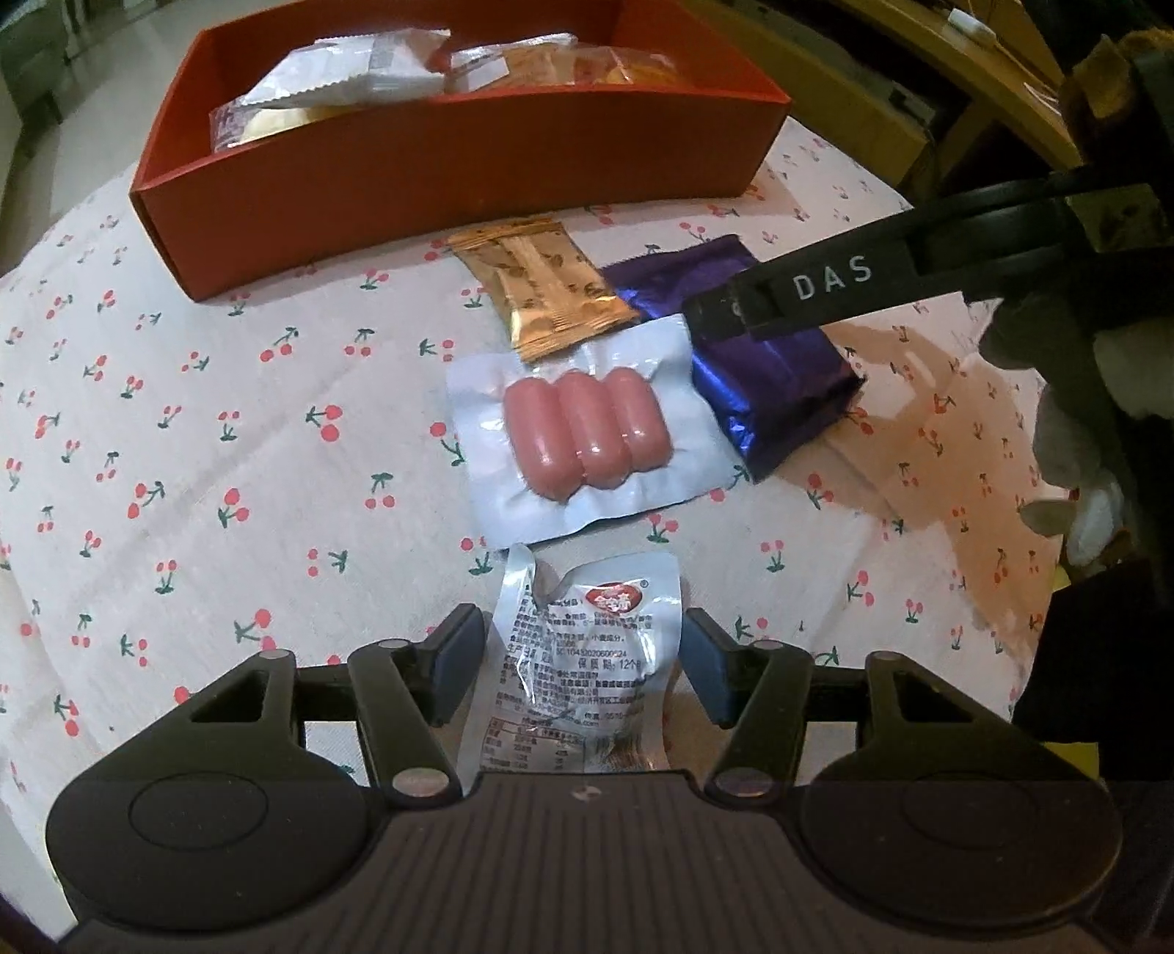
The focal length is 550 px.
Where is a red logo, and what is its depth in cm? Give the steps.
Location: (613, 597)
Opposite edges: (585, 598), (641, 598)
Apparent size = 641 − 585 = 56 px
Real size ≈ 1.6 cm
Distance = focal length × real size ÷ apparent size = 550 × 1.6 ÷ 56 = 15.7 cm
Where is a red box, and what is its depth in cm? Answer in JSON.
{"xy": [368, 177], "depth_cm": 16.9}
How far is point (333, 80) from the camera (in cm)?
12.5
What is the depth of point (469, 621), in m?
0.134
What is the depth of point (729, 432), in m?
0.192
